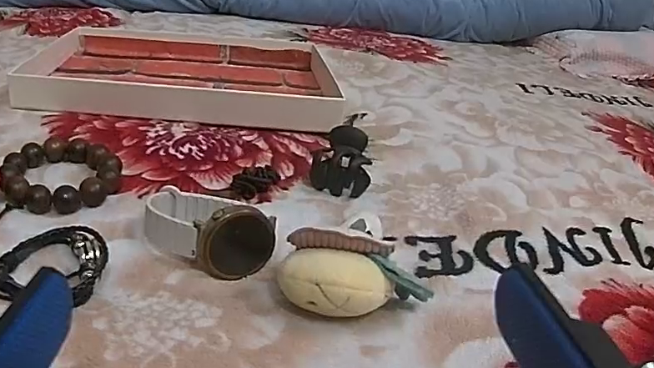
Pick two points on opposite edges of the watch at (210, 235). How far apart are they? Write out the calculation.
Real span ≈ 7.5 cm
Edge pixels: (144, 219), (273, 251)
Apparent span = √((273 − 144)² + (251 − 219)²) = 133 px
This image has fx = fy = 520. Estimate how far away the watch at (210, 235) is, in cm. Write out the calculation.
Distance from the camera = focal length × real span / apparent span = 520 × 7.5 / 133 = 29.3 cm
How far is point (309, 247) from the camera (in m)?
0.240
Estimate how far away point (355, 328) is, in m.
0.229
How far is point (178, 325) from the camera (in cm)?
21.5
